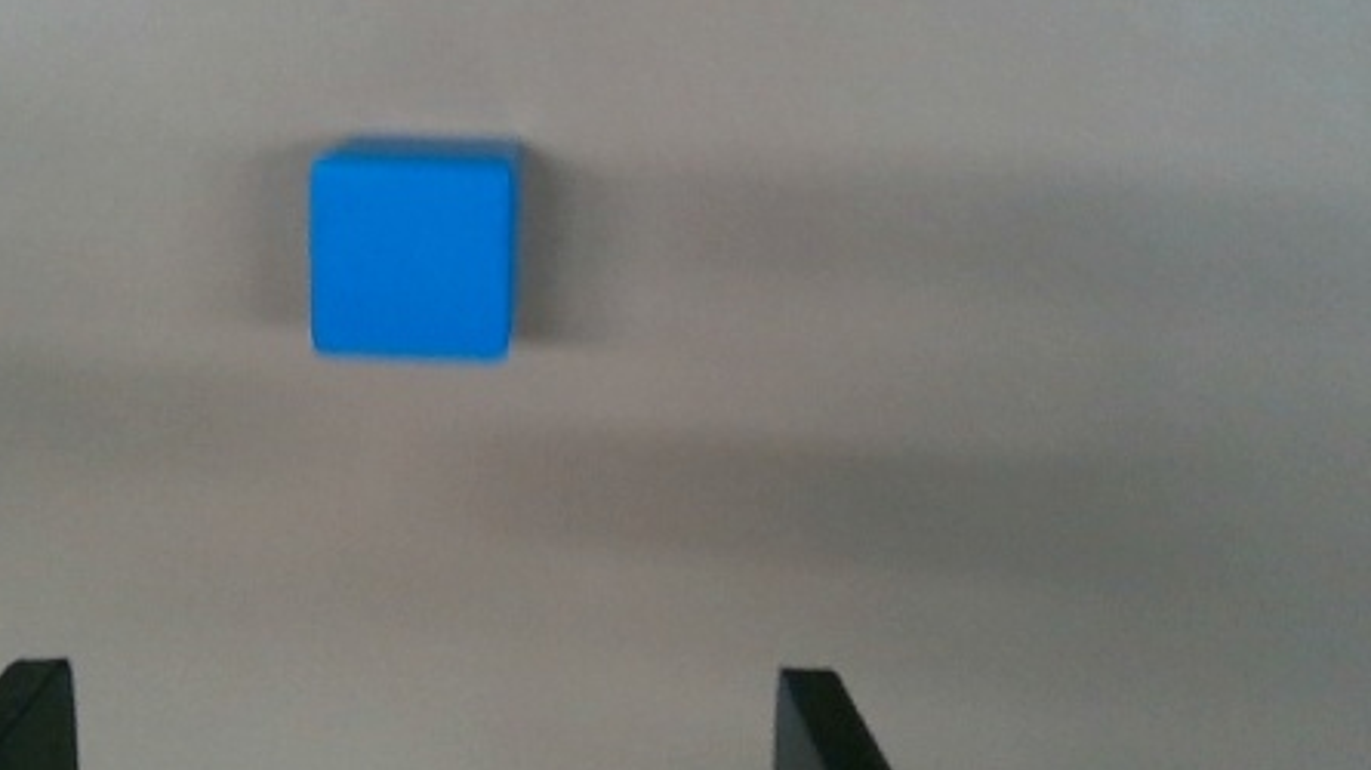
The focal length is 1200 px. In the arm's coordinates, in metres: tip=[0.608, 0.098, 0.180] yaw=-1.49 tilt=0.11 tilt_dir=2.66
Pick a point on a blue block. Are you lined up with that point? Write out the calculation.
Blue block: pixel (408, 214)
Going straight down, the gripper lands at: (506, 344)
Offset right in the image ≈ -0.020 m
Offset up in the image ≈ 0.046 m
Image right, in the arm's axes = (cos(yaw), sin(yaw)) = (cos(-1.49), sin(-1.49)) = (0.081, -0.997)
Image up, in the arm's axes = (-sin(yaw), cos(yaw)) = (0.997, 0.081)
Move = offset right × image right + offset up × image up = -0.020 × (0.081, -0.997) + 0.046 × (0.997, 0.081) = (0.044, 0.024) m
Goal = tip + move = (0.608, 0.098) + (0.044, 0.024) = (0.652, 0.122) m
Distance to move = √(0.044² + 0.024²) = 0.050 m
Lined up (within 0.02 m)? 0.050 ≥ 0.02, so no
